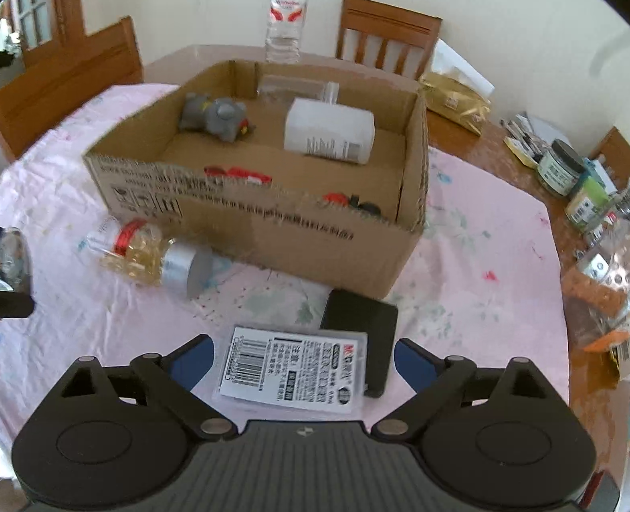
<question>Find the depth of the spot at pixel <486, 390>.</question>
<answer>I'd say 0.078 m.</answer>
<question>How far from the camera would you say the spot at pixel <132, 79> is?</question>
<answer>0.451 m.</answer>
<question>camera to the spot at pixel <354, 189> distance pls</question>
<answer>Roughly 0.263 m from the viewpoint.</answer>
